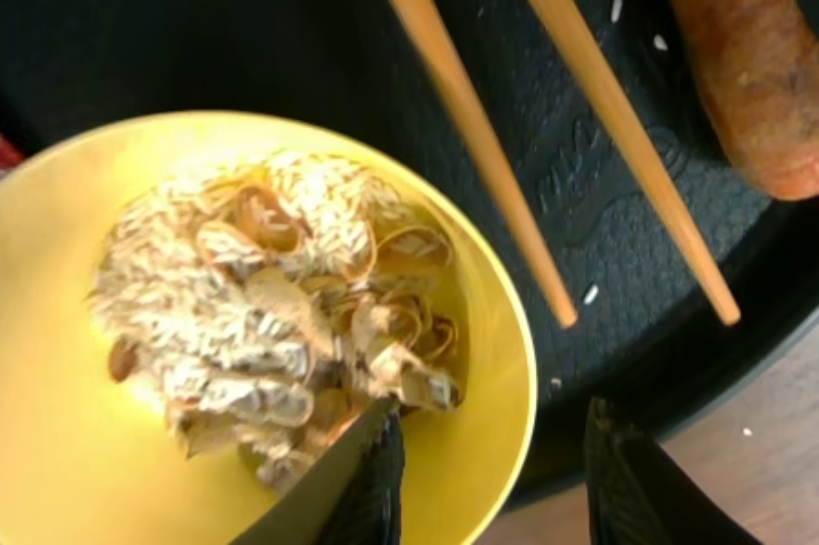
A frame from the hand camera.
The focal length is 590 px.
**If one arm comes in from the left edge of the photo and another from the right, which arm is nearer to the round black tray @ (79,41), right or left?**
left

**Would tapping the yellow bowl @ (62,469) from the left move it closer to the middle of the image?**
yes

